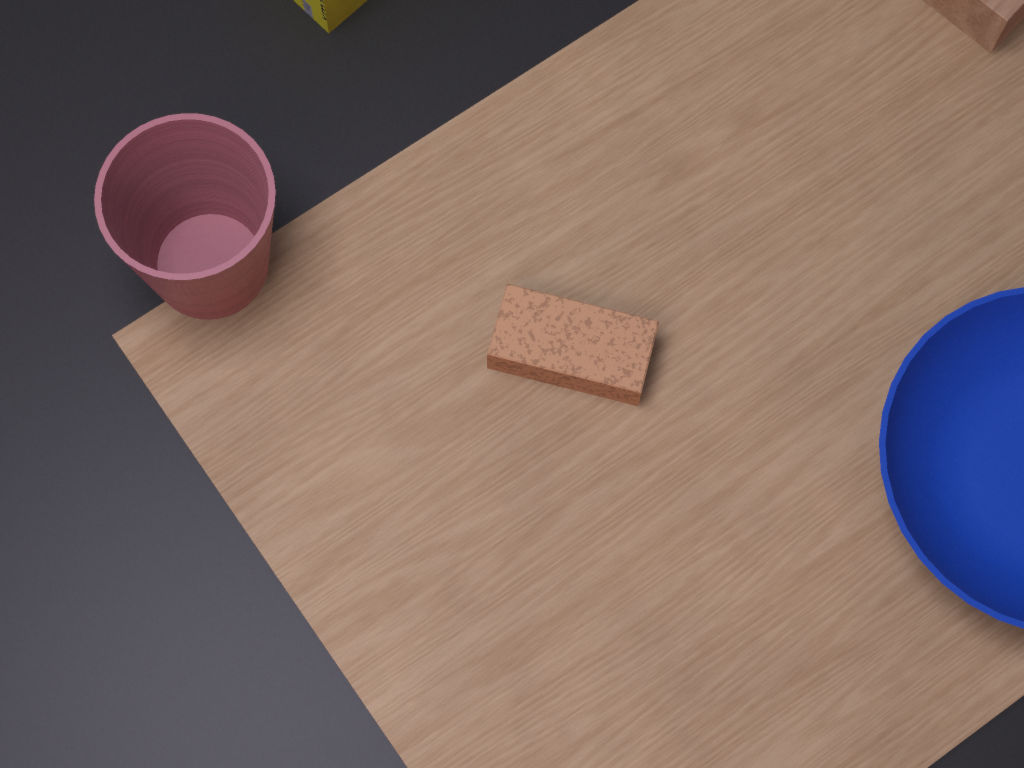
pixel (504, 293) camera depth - 92.6 cm
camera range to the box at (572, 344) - 91.9 cm
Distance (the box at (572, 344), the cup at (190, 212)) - 19.7 cm
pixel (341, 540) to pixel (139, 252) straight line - 16.4 cm
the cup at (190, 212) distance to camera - 95.1 cm
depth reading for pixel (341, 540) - 91.2 cm
